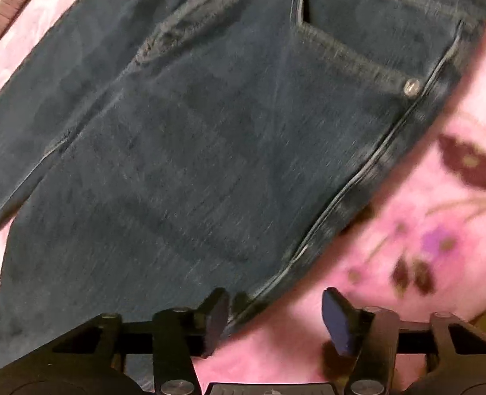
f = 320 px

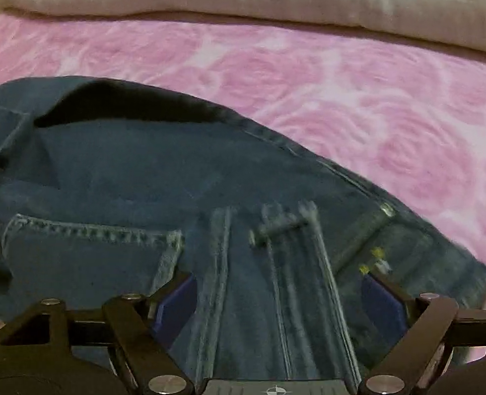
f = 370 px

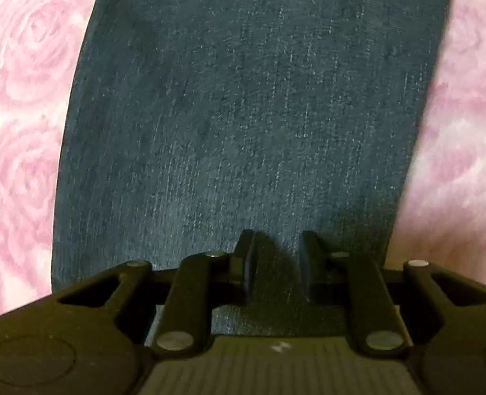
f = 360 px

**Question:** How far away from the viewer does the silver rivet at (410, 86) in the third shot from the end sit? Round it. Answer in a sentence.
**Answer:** The silver rivet at (410, 86) in the third shot from the end has a depth from the camera of 0.17 m.

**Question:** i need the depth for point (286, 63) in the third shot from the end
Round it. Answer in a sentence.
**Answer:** The range from the camera to point (286, 63) in the third shot from the end is 0.20 m.

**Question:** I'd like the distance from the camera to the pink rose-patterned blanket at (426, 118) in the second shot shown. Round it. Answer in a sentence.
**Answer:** Relative to the camera, the pink rose-patterned blanket at (426, 118) in the second shot shown sits at a depth of 0.32 m.

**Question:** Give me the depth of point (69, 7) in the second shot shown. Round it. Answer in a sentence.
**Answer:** Relative to the camera, point (69, 7) in the second shot shown sits at a depth of 0.60 m.

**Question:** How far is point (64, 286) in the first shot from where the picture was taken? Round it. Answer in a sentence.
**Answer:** Point (64, 286) in the first shot sits 0.24 m from the camera.

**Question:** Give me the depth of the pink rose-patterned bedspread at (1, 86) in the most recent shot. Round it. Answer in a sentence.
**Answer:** From the lens, the pink rose-patterned bedspread at (1, 86) in the most recent shot is about 0.22 m away.

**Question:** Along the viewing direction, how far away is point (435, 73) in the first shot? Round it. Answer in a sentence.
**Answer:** Measured from the camera, point (435, 73) in the first shot is 0.16 m away.

